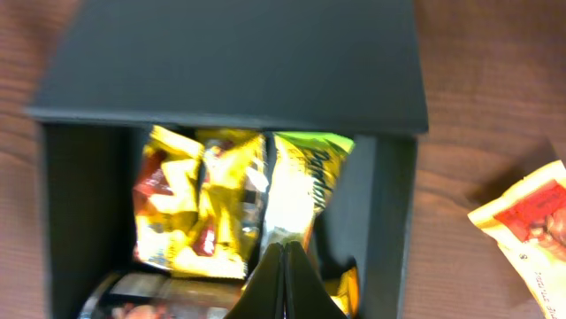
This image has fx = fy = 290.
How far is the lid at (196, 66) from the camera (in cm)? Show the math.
Real size ≈ 19.5 cm
Opposite edges: (51, 66), (418, 66)
Size in pixels = 418 − 51 = 367 px
Distance from the camera = focal length × real size / size in pixels = 290 × 19.5 / 367 = 15.4 cm
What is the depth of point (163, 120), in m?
0.143
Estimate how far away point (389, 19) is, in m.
0.157
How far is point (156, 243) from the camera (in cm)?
19.8
